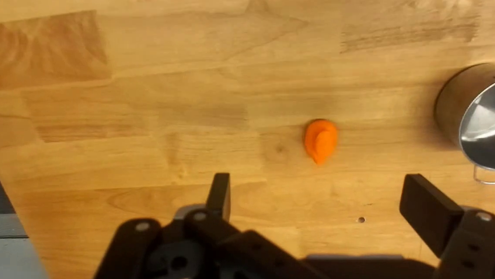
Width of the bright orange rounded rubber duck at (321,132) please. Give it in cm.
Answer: Somewhere near 3.7 cm.
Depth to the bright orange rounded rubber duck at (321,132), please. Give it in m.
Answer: It's 0.360 m away.
